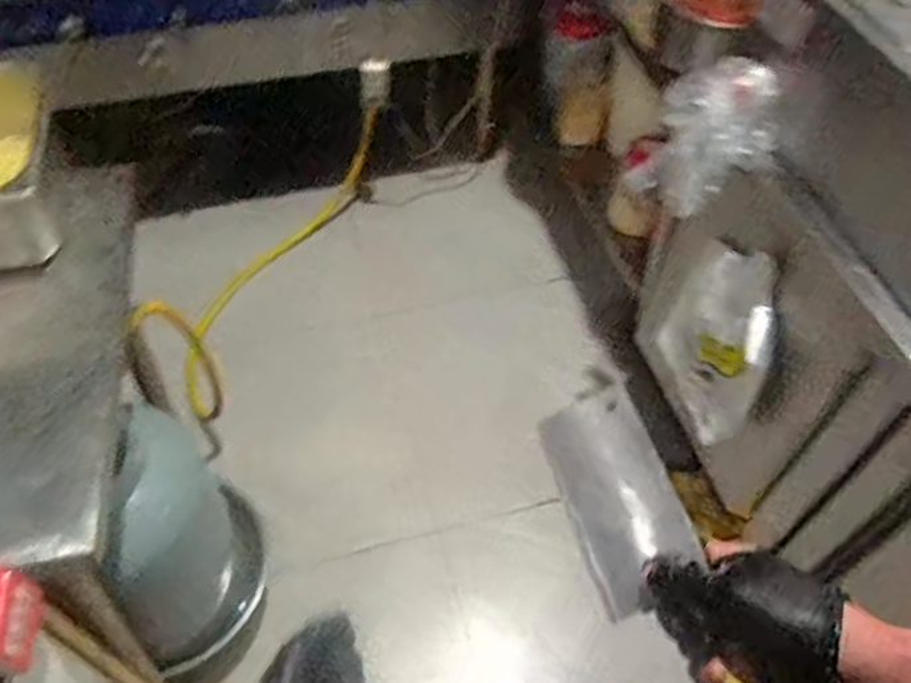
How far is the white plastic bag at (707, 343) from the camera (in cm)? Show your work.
Edges: (770, 255), (686, 413)
Real size ~ 30.9 cm
Size in pixels = sqrt((770 - 686)**2 + (413 - 255)**2) = 179 px
Focal length ~ 760 px
Depth = focal length * real size / size in pixels = 760 * 30.9 / 179 = 131.2 cm
